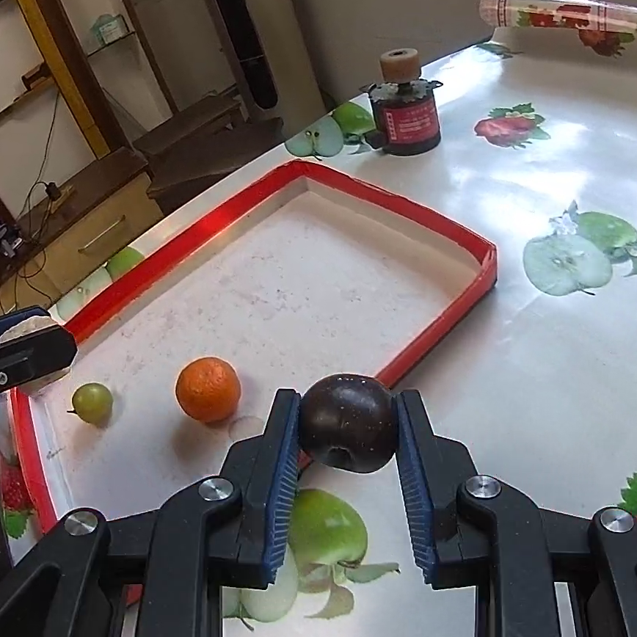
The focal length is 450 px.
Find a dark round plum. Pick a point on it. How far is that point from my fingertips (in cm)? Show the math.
Where the fingertips would meet: pixel (348, 411), depth ~ 12.9 cm
Dark round plum: pixel (346, 412), depth ~ 11.1 cm
Forward = object depth - fingertip depth = 11.1 - 12.9 = -1.8 cm
Right of the fingertips ~ -0.1 cm
Down from the fingertips ~ -0.5 cm
Distance = sqrt(forward**2 + right**2 + down**2) = sqrt((-1.8)**2 + (-0.1)**2 + (-0.5)**2) = 1.9 cm
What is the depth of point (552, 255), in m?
0.270
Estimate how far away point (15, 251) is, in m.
1.456
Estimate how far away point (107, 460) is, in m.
0.238
